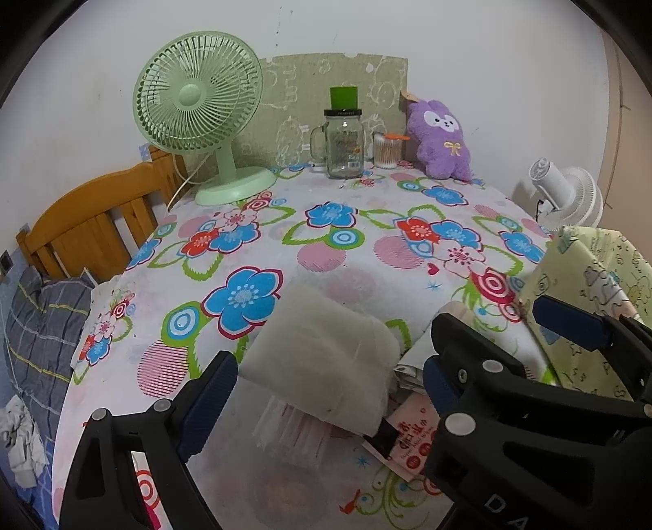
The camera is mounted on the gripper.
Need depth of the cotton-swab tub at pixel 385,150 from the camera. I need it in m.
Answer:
Roughly 0.489 meters from the viewpoint.
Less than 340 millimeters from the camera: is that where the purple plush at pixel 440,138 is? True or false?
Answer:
False.
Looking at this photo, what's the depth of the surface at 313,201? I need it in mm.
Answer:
The camera is 389 millimeters from the surface at 313,201.
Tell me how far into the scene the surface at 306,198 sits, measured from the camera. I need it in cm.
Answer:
39.9 centimeters, roughly.
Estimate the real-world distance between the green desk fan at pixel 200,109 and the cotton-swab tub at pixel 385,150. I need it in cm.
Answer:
My estimate is 38.8 centimeters.
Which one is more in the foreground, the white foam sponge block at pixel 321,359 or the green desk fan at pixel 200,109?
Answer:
The white foam sponge block.
